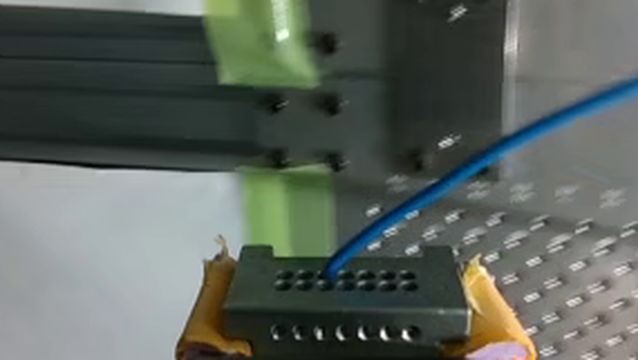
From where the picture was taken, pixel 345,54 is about 31.9cm away.
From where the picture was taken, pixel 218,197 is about 36.6cm away.
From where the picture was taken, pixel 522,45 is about 29.7cm away.
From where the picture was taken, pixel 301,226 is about 35.7cm away.
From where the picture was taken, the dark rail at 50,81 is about 37.9cm away.
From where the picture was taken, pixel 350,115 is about 32.8cm away.
